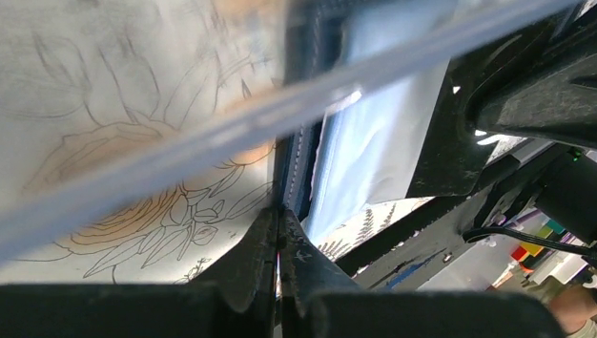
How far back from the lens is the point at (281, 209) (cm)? 14.2
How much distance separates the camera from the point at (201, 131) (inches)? 4.1
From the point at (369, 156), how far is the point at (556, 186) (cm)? 28.4
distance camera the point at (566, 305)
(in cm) 128.7
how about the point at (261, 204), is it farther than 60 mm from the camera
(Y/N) Y
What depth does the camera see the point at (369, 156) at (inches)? 6.5
